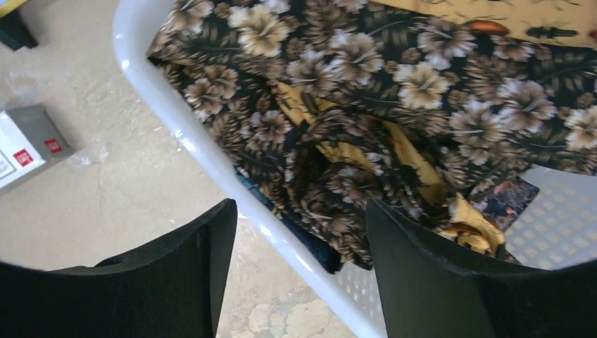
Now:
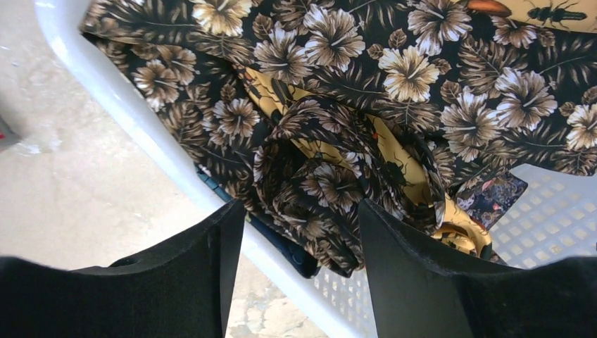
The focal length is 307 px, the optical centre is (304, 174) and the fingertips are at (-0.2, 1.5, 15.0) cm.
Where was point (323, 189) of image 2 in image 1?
[347, 188]
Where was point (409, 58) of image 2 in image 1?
[421, 72]
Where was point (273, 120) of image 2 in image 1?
[301, 128]
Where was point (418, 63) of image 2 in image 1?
[429, 76]
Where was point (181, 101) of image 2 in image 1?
[223, 113]
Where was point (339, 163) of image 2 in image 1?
[361, 166]
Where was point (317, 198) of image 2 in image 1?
[342, 196]
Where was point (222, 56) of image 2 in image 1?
[260, 74]
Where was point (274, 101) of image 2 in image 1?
[302, 112]
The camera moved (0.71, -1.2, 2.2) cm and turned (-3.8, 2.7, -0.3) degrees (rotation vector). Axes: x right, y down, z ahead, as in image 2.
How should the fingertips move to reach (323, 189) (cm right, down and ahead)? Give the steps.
In image 1: (347, 188)
Lens distortion: small
Without the rotation = (347, 188) rotated by (3.8, -2.7, 0.3) degrees = (332, 168)
Parallax in y = 168 - 189 = -21 px
Pixels from centre = 168 - 174 = -6 px
Depth = (focal length × move down - pixels from centre × move ahead) / parallax = (307 × (-1.2) - (-6) × 2.2) / (-21) = (-368.4 - (-13.2)) / (-21) = -355.2 / (-21) = 16.9 cm
Right of the camera = (x - centre x) × depth / focal length = (323 - 304) × 16.9 / 307 = 1.0 cm
Down from the camera = (y - centre y) × depth / focal length = (189 - 174) × 16.9 / 307 = 0.8 cm
From the fingertips = (right, down, depth) - fingertips = (1.0, 0.8, 16.9) - (-0.2, 1.5, 15.0) = (1.2, -0.7, 1.9) cm
Between the fingers? no
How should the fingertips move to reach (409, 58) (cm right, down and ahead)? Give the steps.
In image 1: (421, 72)
Lens distortion: small
Without the rotation = (421, 72) rotated by (3.8, -2.7, 0.3) degrees = (408, 51)
Parallax in y = 51 - 58 = -7 px, too small to triangulate
Estimated depth ≈ 14.7 cm
Right of the camera = (x - centre x) × depth / focal length = (409 - 304) × 14.7 / 307 = 5.0 cm
Down from the camera = (y - centre y) × depth / focal length = (58 - 174) × 14.7 / 307 = -5.6 cm
From the fingertips = (right, down, depth) - fingertips = (5.0, -5.6, 14.7) - (-0.2, 1.5, 15.0) = (5.2, -7.1, -0.3) cm
Between the fingers? no
